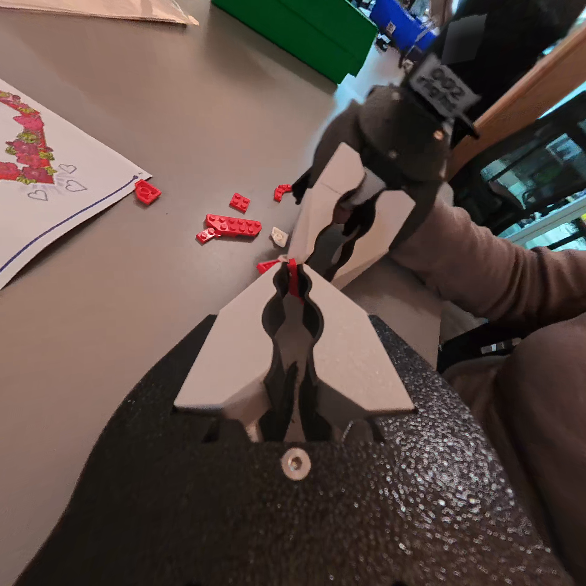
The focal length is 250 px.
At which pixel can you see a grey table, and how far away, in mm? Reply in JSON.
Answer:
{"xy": [177, 104], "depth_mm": 251}

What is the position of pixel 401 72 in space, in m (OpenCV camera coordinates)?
(0.482, -0.980, 1.093)

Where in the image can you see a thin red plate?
(294, 280)

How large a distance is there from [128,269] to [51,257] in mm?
38

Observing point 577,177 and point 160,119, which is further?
point 577,177

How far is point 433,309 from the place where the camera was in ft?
1.04

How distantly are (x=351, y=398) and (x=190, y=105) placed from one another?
0.33 meters

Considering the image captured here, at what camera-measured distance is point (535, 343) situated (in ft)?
0.84

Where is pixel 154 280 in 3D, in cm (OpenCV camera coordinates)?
(-9.3, -0.9, 16.5)

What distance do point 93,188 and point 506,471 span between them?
0.41m

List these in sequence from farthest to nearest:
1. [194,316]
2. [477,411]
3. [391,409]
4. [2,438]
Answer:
[477,411]
[194,316]
[2,438]
[391,409]

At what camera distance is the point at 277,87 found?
38.0cm

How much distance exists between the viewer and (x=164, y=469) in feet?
0.16

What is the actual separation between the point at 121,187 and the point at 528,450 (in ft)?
1.32

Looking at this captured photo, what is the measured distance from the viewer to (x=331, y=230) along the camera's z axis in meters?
0.29

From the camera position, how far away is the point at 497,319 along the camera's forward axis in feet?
1.15

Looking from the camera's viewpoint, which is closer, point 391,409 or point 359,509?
point 359,509

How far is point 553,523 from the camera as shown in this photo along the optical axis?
0.19 meters

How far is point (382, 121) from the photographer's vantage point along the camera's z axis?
0.545 ft
